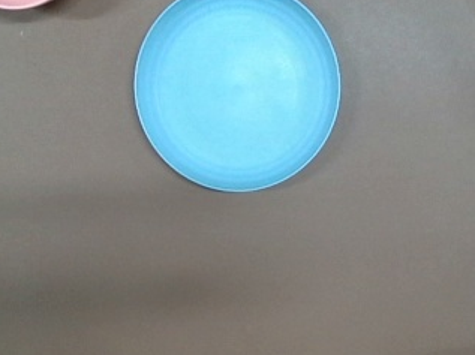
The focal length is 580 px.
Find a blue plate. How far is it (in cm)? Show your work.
Pixel: (237, 65)
Edges: (135, 86), (339, 86)
Apparent size = 339 − 135 = 204 px
Real size ≈ 20.1 cm
Depth = focal length × real size ÷ apparent size = 580 × 20.1 ÷ 204 = 57.1 cm
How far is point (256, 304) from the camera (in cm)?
62.6
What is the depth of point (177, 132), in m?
0.585
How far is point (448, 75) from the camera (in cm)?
57.5
